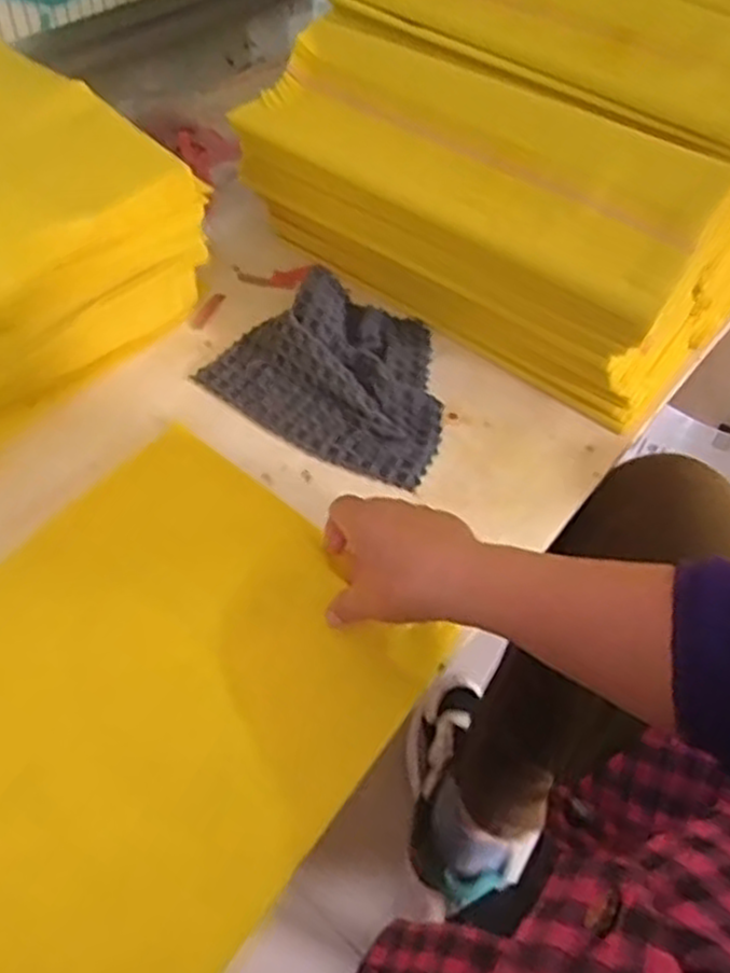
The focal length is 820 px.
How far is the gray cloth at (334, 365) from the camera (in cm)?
64.3
